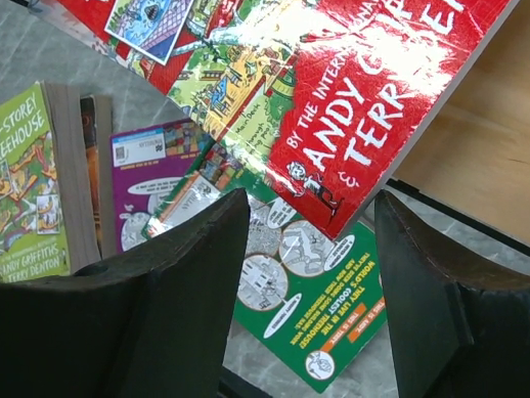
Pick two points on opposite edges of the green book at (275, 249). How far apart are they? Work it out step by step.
Real size ≈ 19.5 cm
Edge pixels: (187, 172), (372, 335)
Size in pixels = √((372 − 187)² + (335 − 172)²) = 247 px
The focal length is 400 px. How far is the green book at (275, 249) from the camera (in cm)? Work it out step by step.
Distance = focal length × real size / size in pixels = 400 × 19.5 / 247 = 31.6 cm
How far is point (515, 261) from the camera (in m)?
0.299
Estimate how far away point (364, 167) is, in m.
0.128
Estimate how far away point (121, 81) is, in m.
0.437
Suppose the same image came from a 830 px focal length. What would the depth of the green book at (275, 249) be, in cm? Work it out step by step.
Distance = focal length × real size / size in pixels = 830 × 19.5 / 247 = 65.5 cm
